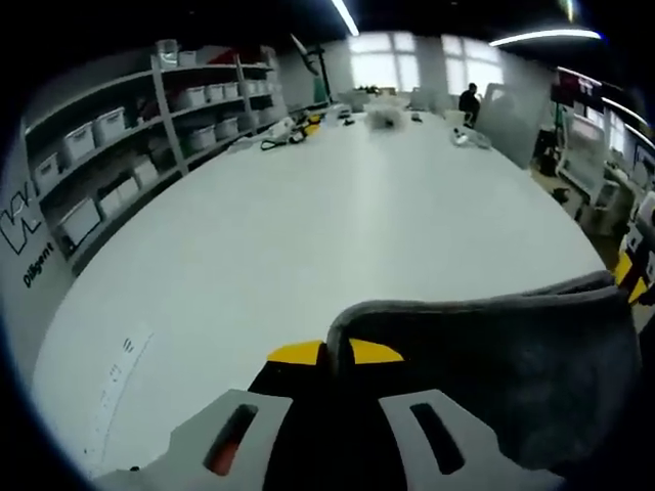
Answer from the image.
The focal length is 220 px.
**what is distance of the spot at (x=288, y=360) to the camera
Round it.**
0.09 m

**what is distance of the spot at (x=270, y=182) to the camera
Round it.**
0.42 m

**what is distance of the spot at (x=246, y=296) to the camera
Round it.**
0.19 m

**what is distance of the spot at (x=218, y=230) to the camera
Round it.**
0.30 m

